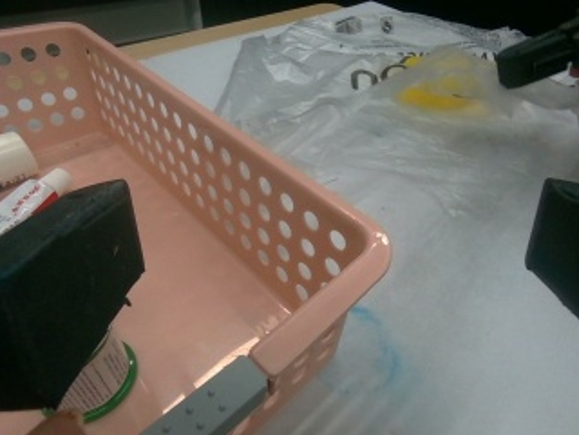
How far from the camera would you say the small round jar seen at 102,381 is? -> Roughly 0.161 meters.
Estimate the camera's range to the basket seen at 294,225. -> Roughly 0.175 meters.
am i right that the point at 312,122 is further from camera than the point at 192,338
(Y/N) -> Y.
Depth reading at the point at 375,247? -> Roughly 0.134 meters.
